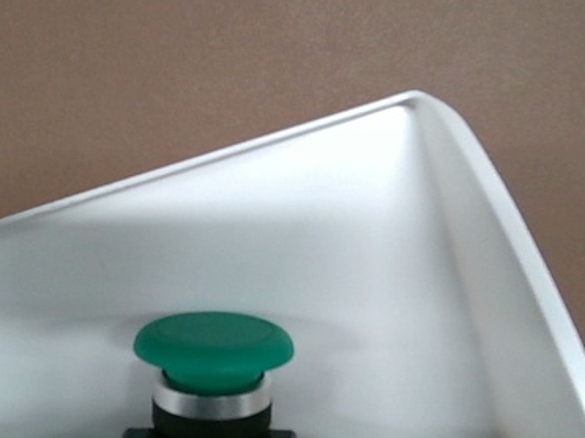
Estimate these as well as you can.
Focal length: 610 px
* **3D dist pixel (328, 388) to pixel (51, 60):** 16 cm.
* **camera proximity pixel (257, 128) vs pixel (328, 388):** Pixel (328, 388).
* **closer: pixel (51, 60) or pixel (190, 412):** Pixel (190, 412).
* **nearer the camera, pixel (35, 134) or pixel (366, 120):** Pixel (366, 120).
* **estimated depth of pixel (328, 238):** 17 cm.
